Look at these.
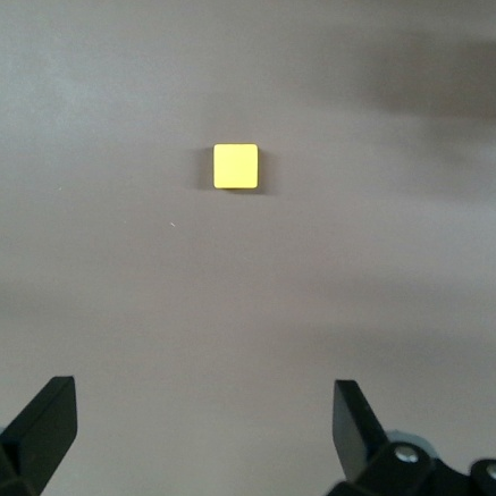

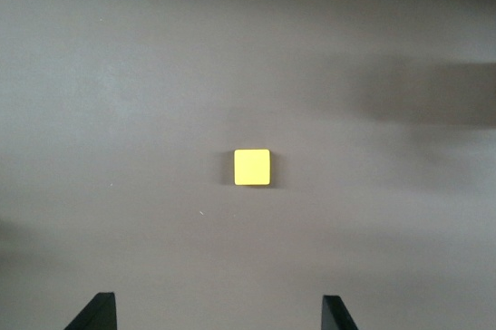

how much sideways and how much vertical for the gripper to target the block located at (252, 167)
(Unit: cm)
2.4 cm to the right, 3.4 cm up
